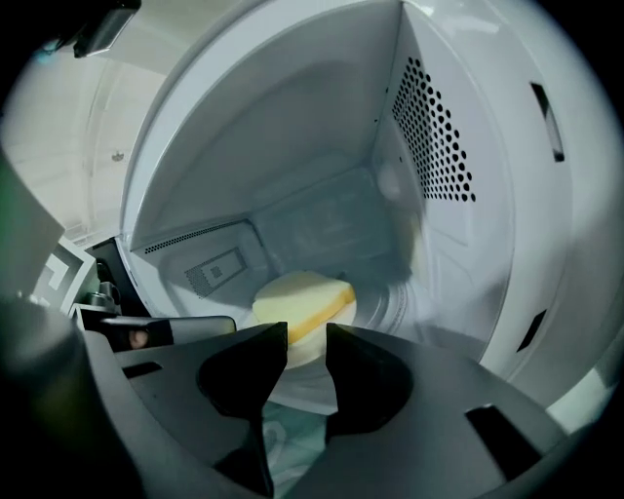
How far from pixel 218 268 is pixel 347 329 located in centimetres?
26.9

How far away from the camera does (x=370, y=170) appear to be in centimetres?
21.7

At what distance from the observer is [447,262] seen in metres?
0.063

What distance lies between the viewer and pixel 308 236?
12.41 inches

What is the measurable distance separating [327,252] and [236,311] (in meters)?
0.216

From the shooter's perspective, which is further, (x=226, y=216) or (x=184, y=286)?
(x=226, y=216)

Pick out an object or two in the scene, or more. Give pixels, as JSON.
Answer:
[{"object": "turntable", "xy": [395, 297]}]

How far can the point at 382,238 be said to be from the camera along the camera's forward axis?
26.3 cm

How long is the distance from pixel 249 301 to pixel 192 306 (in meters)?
0.109

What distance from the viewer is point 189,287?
19.1 cm

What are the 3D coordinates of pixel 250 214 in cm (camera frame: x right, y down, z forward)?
(-13.5, -7.6, 31.2)

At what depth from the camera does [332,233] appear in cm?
29.6

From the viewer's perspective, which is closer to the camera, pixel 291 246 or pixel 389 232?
pixel 389 232

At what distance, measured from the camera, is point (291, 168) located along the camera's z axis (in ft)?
0.601

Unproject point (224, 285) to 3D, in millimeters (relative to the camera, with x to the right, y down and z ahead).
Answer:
(-168, 72, 261)

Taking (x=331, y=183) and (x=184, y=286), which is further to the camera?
(x=331, y=183)

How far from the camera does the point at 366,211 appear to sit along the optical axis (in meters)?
0.258

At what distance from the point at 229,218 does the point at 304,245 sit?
6.49 inches
